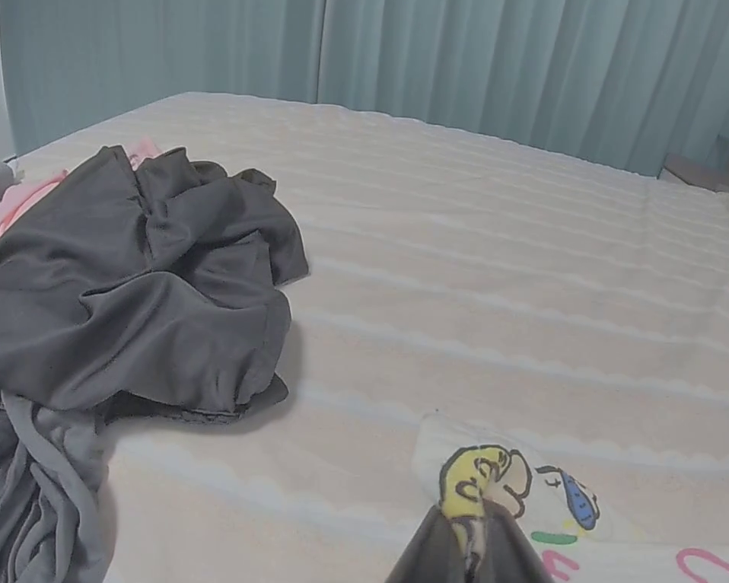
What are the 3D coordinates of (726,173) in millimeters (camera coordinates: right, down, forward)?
(1300, -461, 1025)

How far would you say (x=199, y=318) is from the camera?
0.22 m

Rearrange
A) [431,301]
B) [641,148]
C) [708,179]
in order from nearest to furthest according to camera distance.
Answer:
[431,301]
[708,179]
[641,148]

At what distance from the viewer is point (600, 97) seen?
3.643ft

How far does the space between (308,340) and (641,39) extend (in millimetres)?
1454

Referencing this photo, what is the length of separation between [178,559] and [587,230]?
598 mm

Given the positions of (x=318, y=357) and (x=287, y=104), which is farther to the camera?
(x=287, y=104)

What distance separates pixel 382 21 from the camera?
1.16m

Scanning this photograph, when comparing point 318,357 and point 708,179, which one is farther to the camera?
point 708,179

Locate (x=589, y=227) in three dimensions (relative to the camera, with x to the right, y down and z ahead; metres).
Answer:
(0.340, -0.101, 0.536)

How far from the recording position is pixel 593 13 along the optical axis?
3.195 feet

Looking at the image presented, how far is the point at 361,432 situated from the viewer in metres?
0.24

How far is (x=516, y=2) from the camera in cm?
102.5

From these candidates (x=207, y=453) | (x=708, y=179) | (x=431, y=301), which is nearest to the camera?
(x=207, y=453)

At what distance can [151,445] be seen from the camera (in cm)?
22.6

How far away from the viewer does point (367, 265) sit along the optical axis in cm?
40.1

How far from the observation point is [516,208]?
1.864 ft

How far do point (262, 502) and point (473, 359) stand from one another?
18.1cm

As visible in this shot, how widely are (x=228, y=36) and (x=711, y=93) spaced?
1761 mm

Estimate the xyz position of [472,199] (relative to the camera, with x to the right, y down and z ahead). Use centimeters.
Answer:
(16.1, -14.1, 57.7)

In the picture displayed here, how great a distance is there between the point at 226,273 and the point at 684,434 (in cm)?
36.7

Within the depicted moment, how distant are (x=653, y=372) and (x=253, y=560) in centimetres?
33.2

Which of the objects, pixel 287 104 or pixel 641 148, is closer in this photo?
pixel 287 104
